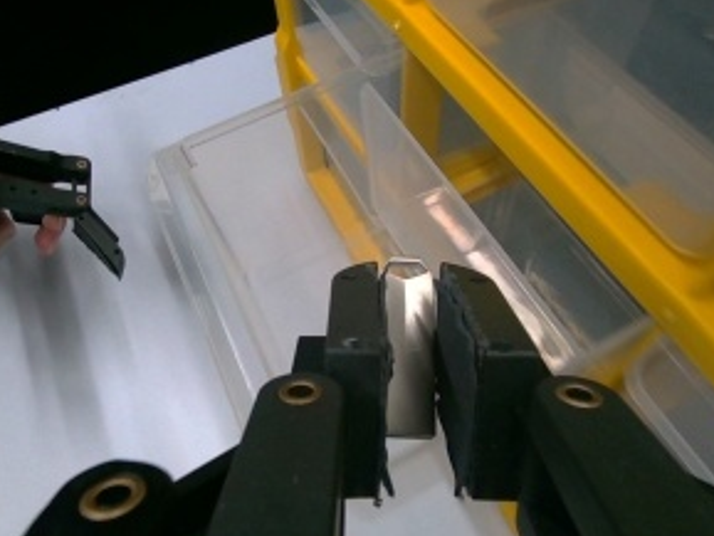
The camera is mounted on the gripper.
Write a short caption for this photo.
Gripper holding a metal item over an open drawer
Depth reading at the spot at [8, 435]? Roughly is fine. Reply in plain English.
The camera's distance to the spot at [8, 435] comes out to 32 centimeters.
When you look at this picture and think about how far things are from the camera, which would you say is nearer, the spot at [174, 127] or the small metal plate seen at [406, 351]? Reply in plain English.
Comparing the spot at [174, 127] and the small metal plate seen at [406, 351], the smaller distance from the camera belongs to the small metal plate seen at [406, 351].
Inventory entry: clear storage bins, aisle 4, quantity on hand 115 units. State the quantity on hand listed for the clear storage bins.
The listed quantity on hand is 115 units.
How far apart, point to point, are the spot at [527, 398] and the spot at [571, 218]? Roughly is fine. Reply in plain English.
The spot at [527, 398] and the spot at [571, 218] sit about 8 centimeters from each other.
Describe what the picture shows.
A black gripper holds a small silver metal object above an open clear drawer in a yellow-framed storage unit on a white surface, with another black gripper and some fingertips at the left.
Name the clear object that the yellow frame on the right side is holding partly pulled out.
A transparent plastic drawer
